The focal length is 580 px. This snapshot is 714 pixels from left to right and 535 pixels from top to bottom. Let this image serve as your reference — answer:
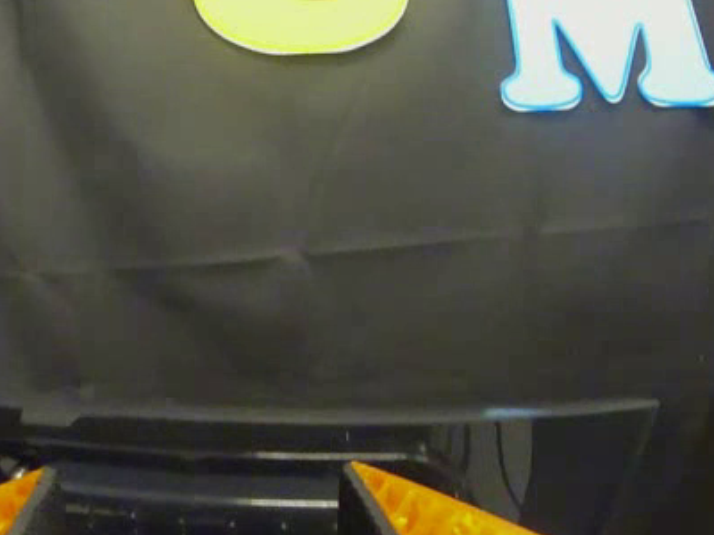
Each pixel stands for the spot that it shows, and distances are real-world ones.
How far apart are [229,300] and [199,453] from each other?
51.1cm

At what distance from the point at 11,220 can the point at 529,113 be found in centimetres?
66.2

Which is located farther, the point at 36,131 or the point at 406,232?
the point at 406,232

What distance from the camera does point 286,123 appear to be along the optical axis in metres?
0.679

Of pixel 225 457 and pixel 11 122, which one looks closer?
pixel 225 457

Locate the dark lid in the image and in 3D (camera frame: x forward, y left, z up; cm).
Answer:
(250, 427), at (18.6, 3.3, -6.1)

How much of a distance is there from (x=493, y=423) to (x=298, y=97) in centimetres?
58.3

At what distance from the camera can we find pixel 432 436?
0.190m

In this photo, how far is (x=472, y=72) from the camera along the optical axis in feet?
2.336

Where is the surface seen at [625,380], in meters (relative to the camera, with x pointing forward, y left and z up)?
(0.806, -0.414, -0.194)

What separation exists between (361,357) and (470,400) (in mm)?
176

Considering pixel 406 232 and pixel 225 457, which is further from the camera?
pixel 406 232

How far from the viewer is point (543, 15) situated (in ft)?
2.313

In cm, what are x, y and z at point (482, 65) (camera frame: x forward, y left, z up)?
(71.2, -17.6, 29.4)

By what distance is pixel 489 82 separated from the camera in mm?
716

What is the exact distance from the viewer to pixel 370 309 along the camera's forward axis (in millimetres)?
733

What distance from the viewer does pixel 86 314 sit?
2.075 ft

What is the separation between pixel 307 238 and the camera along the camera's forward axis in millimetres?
703
